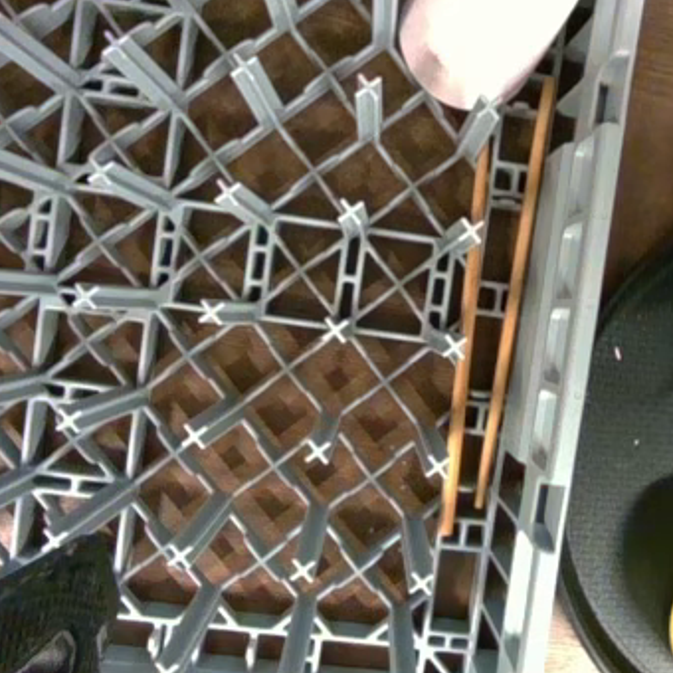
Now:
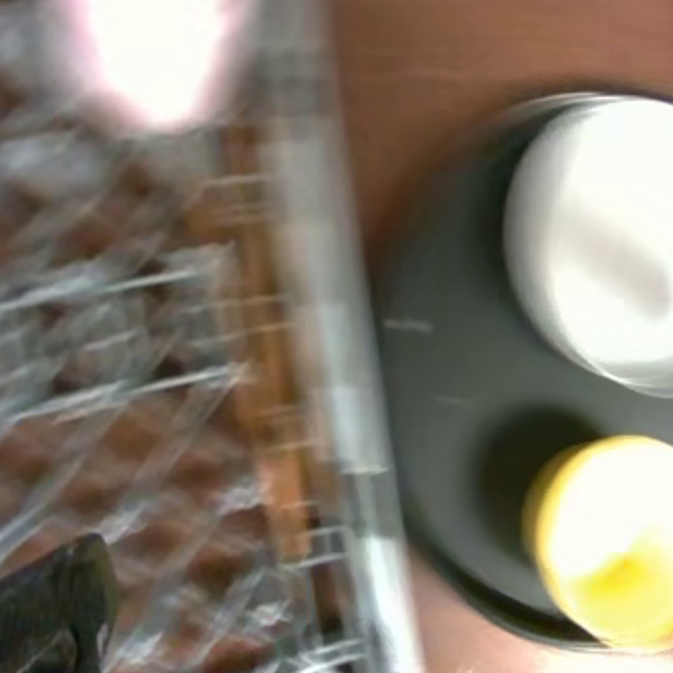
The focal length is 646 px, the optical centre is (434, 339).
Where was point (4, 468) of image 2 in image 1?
[211, 369]
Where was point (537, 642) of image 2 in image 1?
out of view
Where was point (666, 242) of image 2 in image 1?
out of view
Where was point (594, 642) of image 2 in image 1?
out of view
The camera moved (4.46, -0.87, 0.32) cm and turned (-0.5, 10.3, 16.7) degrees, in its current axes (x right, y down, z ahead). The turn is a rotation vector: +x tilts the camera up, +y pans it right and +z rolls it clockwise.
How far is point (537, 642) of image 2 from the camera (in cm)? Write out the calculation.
Same point in image 1: out of view, so can't triangulate
Estimated depth ≈ 40.2 cm
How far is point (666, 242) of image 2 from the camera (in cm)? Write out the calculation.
Same point in image 1: out of view, so can't triangulate
Estimated depth ≈ 43.4 cm
